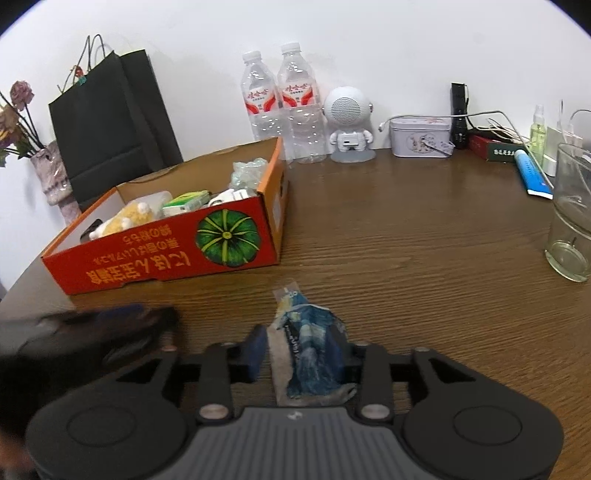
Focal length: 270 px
**Question:** Say how far point [158, 127] is from point [489, 313]. Report lengths in centimetres.
**Answer:** 58.3

**Question:** Say how far point [487, 328] is from point [163, 92]. Report lengths in centimetres.
**Answer:** 63.1

**Question:** Say how far point [206, 295] is from point [238, 109]. Report lengths in centimetres.
**Answer:** 39.7

**Question:** Depth to point [489, 313], please. Report lengths in centimetres.
**Answer:** 16.0

**Question:** If you measured from the camera, would point [380, 189] or point [163, 92] be closer?
**Answer:** point [380, 189]

**Question:** Need depth of point [206, 295] from the camera. Report lengths in centimetres.
**Answer:** 23.7

**Question:** Please tell me the depth of point [238, 109] as seen from the camera. Report lengths in centimetres.
**Answer:** 46.0

